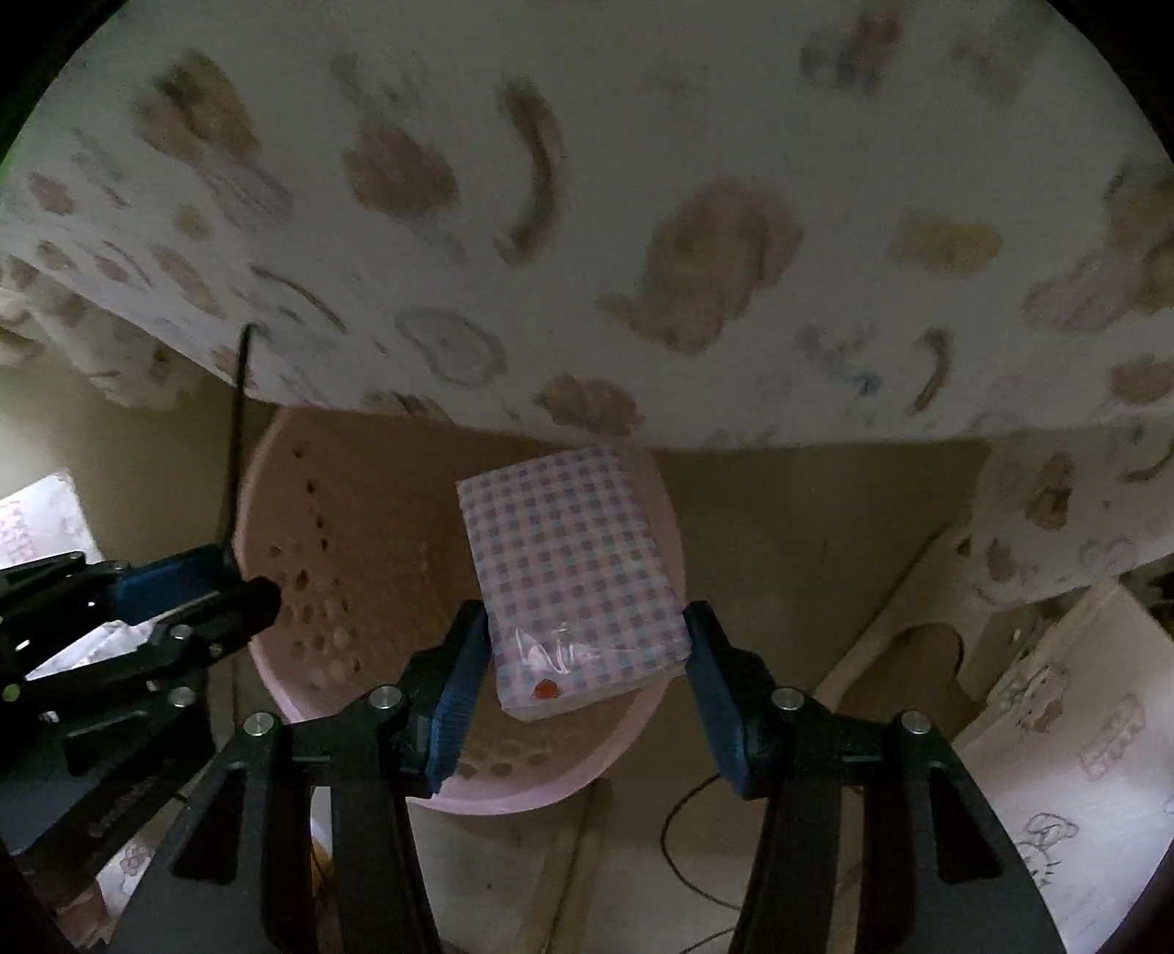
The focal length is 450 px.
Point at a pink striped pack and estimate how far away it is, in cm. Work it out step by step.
Location: (585, 610)
Edge pixels: (485, 602), (659, 555)
Apparent size = √((659 - 485)² + (602 - 555)²) = 180 px
True size ≈ 4.7 cm
Depth = focal length · true size / apparent size = 450 · 4.7 / 180 = 11.8 cm
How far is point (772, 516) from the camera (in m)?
0.374
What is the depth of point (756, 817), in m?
0.350
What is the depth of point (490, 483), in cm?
13.2
